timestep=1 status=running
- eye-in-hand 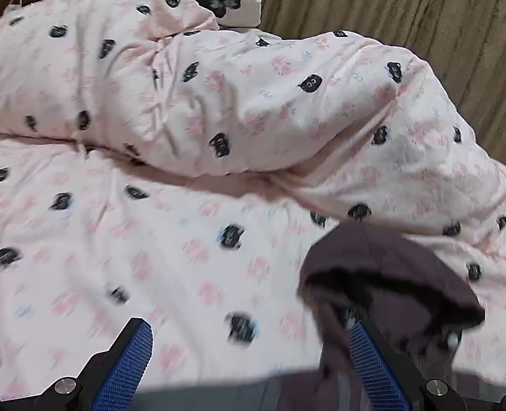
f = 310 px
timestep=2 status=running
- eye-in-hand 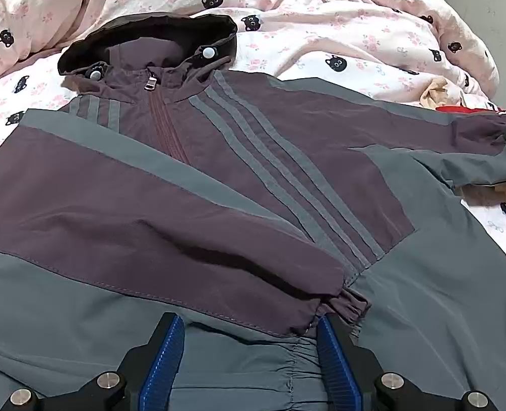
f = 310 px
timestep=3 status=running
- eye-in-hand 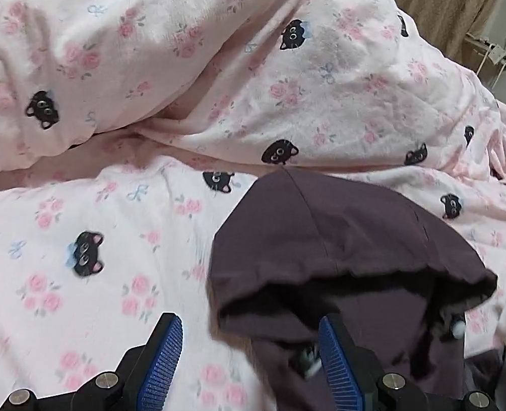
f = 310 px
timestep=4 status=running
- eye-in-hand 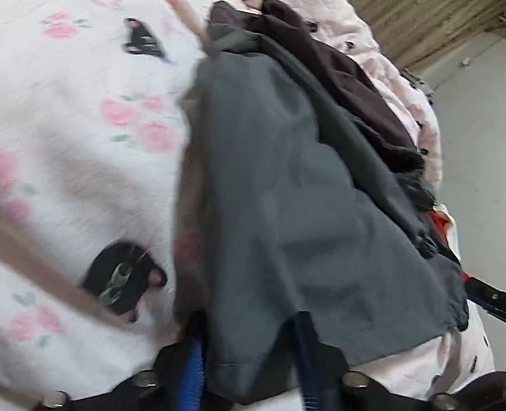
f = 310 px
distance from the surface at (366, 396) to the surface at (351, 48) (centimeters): 73.4
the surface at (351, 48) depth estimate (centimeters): 63.3
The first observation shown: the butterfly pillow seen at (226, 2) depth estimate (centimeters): 65.7
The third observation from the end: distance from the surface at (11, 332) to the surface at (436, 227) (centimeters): 25.5
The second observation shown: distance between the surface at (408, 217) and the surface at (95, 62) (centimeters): 36.2
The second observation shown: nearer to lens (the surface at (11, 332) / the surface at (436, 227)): surface at (11, 332)
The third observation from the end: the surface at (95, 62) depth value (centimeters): 30.8
